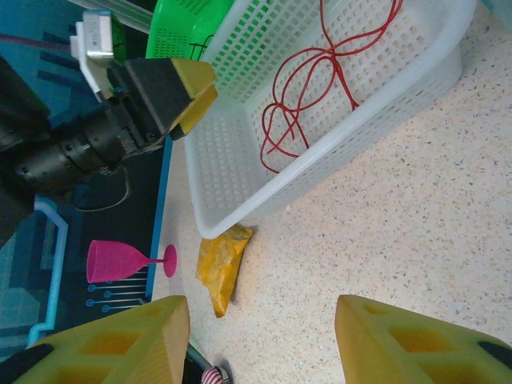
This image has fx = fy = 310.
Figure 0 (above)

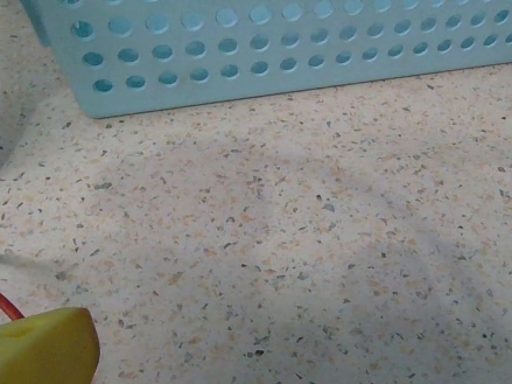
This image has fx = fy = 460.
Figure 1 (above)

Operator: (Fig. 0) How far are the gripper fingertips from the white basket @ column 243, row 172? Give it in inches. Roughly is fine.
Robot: The gap is 15 in.
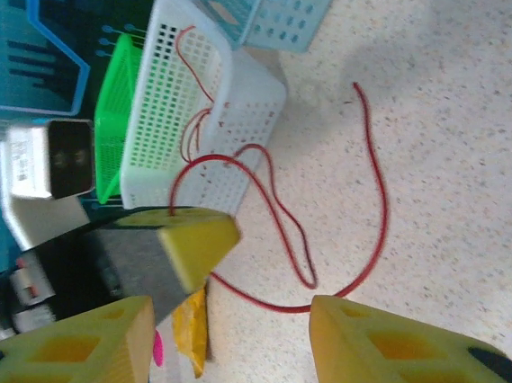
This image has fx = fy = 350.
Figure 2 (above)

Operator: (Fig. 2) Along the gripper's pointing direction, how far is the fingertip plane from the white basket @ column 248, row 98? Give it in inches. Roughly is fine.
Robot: I'd say 11 in.
